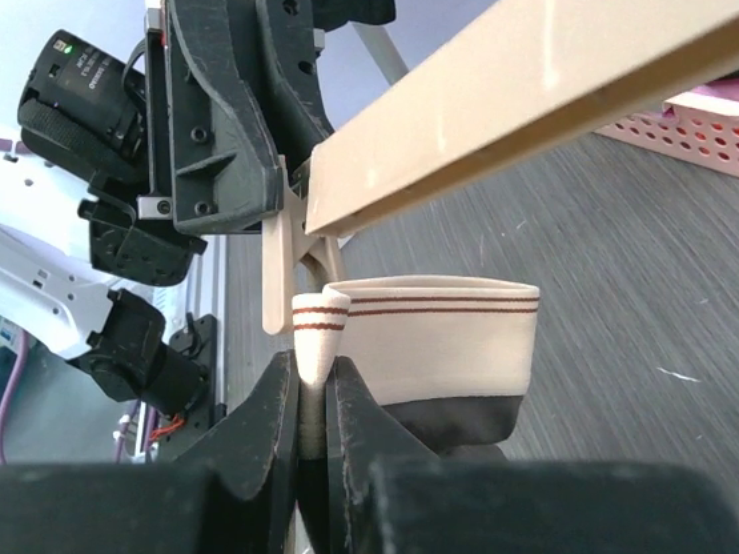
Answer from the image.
* **camera distance the point at (160, 100) minus the point at (409, 476) (metres):** 0.207
* **the point at (228, 60) distance from lens (metres):** 0.215
* **the point at (228, 60) to the point at (409, 380) dist (metres):** 0.137
* **the point at (409, 380) observed depth (metres):** 0.166
* **relative depth the point at (171, 36) wrt the point at (318, 377) (metres):** 0.110
* **distance the point at (108, 76) to the point at (318, 377) (metres):** 0.246
